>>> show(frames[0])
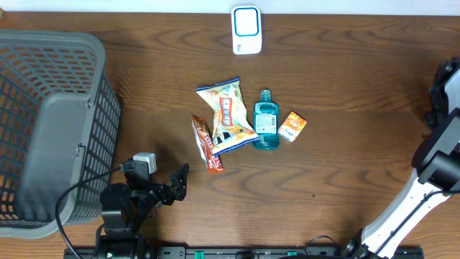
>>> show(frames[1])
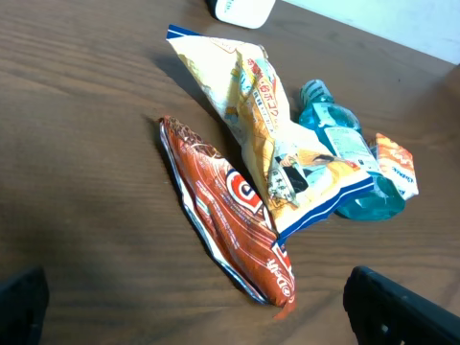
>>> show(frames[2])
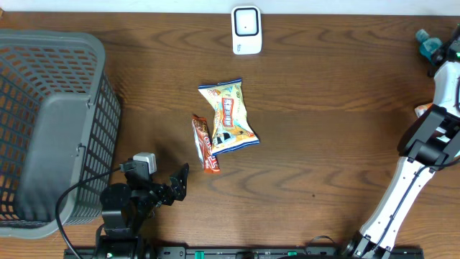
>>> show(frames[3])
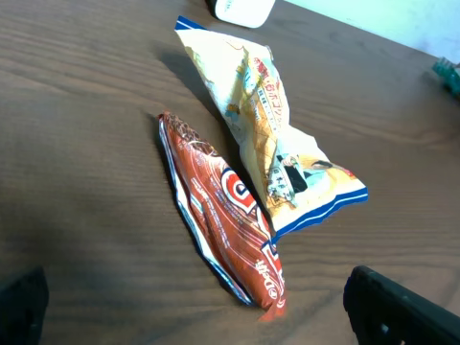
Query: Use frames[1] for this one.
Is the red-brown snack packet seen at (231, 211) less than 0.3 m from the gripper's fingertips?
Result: Yes.
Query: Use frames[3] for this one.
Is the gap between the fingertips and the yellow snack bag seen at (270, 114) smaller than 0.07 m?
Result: No.
